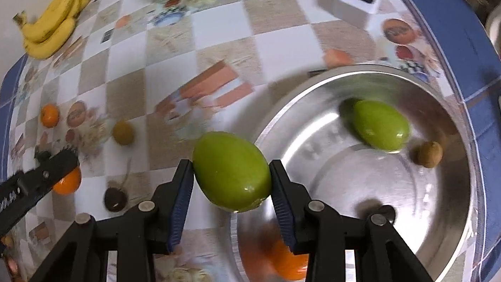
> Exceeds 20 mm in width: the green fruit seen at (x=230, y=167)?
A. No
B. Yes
B. Yes
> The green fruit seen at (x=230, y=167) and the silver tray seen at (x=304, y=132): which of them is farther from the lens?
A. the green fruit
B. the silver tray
B. the silver tray
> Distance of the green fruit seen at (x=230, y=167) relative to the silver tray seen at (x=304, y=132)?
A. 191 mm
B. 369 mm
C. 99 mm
C. 99 mm
